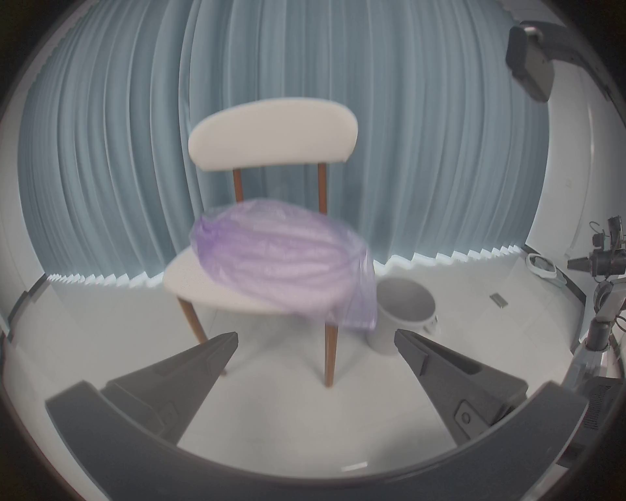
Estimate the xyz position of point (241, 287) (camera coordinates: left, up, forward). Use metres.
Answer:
(0.122, -0.061, 0.272)

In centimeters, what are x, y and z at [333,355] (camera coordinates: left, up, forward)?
(-5.2, -26.2, 38.2)

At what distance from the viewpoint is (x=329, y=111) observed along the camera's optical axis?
35.6cm

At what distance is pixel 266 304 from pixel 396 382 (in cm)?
54.7

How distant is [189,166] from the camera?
22.47 inches

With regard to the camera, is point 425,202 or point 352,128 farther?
point 425,202

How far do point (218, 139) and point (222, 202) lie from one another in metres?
0.386

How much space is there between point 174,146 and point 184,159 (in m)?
0.120

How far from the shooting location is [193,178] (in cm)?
60.6

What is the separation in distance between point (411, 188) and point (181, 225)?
49.33 inches

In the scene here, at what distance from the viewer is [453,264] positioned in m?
1.033

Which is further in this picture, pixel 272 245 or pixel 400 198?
pixel 400 198

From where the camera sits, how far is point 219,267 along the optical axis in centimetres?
29.3

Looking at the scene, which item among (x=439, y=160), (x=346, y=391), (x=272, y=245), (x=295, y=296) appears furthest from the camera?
(x=439, y=160)

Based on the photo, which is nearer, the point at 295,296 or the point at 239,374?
the point at 295,296

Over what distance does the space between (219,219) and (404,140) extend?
886 millimetres

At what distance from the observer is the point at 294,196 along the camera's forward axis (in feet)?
2.543

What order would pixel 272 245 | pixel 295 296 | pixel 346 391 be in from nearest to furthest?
pixel 295 296 → pixel 272 245 → pixel 346 391

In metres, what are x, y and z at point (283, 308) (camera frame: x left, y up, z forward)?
(0.046, -0.089, 0.255)

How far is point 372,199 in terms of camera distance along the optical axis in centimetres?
82.7

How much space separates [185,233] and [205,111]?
60.5cm

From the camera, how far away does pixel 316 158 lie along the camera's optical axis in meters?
0.439

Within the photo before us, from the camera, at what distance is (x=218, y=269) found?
291 millimetres
